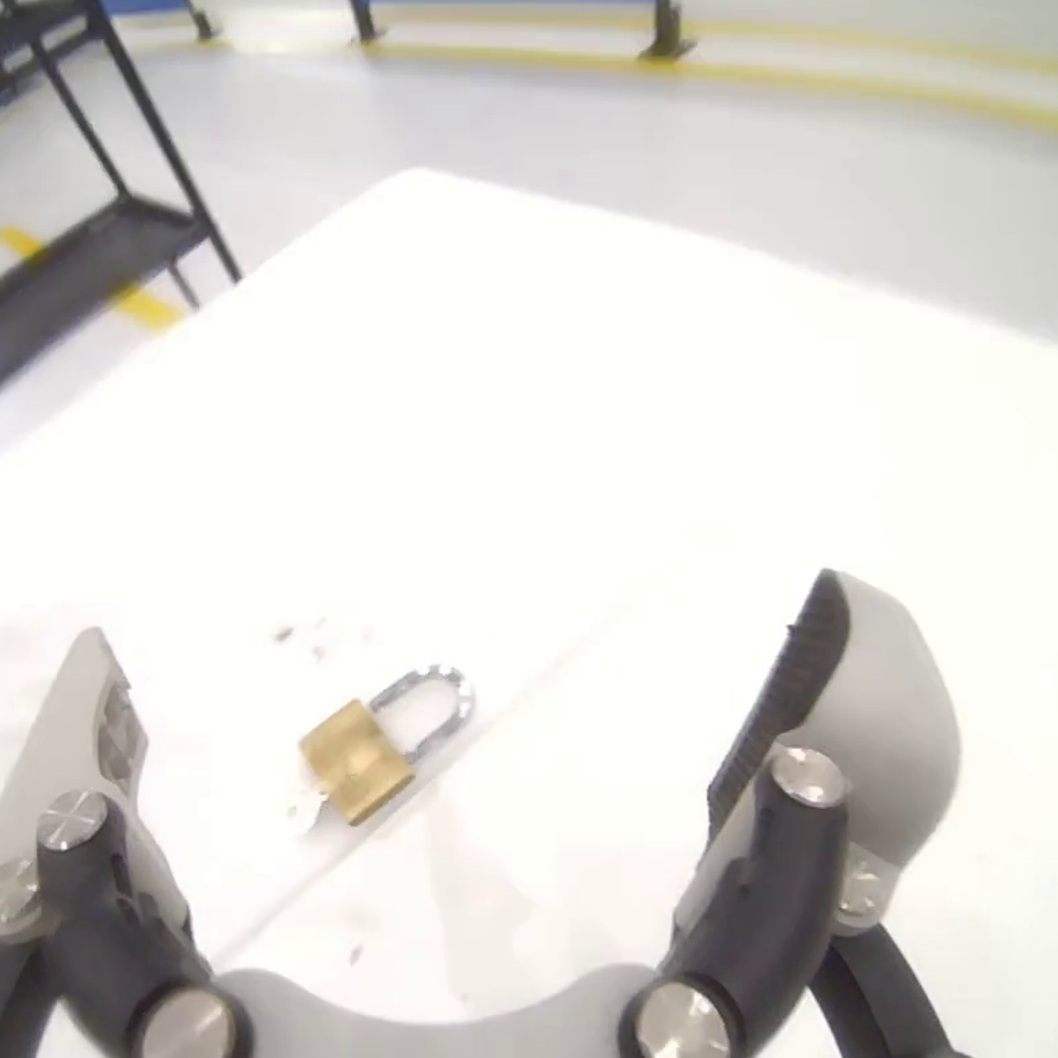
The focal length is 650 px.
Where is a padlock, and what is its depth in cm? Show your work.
Pixel: (358, 766)
Edges: (322, 787), (465, 678)
Size in pixels = √((465 - 322)² + (787 - 678)²) = 180 px
True size ≈ 7.9 cm
Depth = focal length · true size / size in pixels = 650 · 7.9 / 180 = 28.5 cm
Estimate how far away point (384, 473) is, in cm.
38.3
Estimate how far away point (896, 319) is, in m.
0.34
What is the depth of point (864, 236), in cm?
129.1
